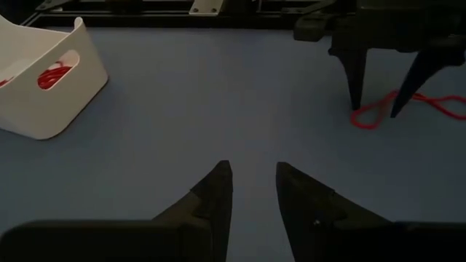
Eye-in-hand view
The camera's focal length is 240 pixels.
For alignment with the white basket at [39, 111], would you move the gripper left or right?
Left
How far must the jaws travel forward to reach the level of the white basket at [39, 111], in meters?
0.139 m
